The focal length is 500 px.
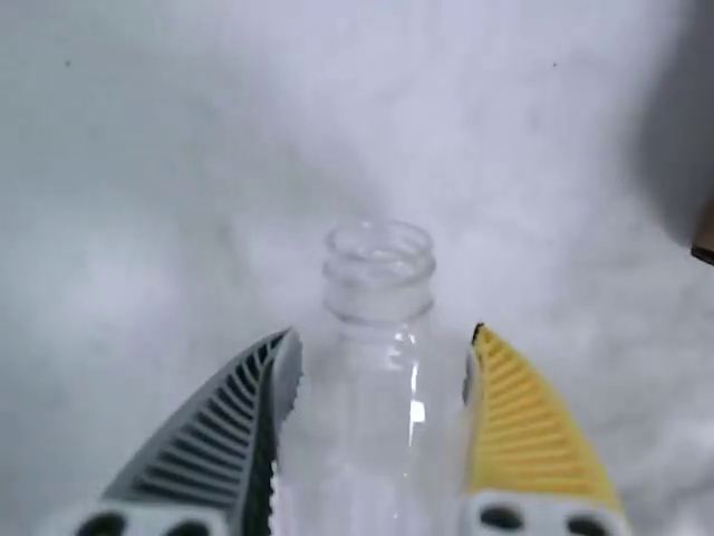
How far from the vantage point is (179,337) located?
0.543ft

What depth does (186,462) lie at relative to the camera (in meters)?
0.085

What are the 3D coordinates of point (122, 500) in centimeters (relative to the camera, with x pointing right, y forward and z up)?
(-3.6, 7.6, -3.5)

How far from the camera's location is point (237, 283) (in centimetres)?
16.1

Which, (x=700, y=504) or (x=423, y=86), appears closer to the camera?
(x=423, y=86)

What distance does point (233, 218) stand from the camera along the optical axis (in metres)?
0.156

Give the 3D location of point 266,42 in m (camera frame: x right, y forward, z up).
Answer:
(-0.026, 0.145, 0.065)

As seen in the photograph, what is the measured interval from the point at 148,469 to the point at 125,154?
0.337 feet

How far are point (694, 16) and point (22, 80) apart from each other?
196 mm

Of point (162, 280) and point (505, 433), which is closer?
point (505, 433)

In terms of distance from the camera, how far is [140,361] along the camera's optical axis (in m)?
0.167

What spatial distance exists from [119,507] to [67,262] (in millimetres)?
108

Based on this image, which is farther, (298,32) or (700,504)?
(700,504)

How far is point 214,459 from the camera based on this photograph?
86 mm

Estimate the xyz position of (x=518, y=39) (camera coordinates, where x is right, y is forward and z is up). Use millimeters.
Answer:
(46, 146, 66)

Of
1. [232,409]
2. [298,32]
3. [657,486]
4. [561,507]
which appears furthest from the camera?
[657,486]

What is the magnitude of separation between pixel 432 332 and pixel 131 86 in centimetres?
11.5

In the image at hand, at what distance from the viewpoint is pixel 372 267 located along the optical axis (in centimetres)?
15.3

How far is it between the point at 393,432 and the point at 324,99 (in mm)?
104

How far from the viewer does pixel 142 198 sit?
15.5cm

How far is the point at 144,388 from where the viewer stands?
169 mm

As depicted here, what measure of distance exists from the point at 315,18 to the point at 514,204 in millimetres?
81

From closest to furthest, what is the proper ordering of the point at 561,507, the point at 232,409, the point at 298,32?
1. the point at 561,507
2. the point at 232,409
3. the point at 298,32
